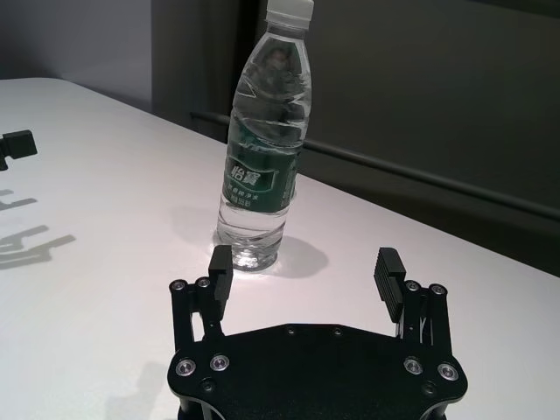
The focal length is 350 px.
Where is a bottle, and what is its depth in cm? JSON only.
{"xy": [271, 109], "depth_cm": 24.8}
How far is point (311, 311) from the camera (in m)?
0.30
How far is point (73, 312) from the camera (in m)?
0.25
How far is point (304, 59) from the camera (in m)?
0.25
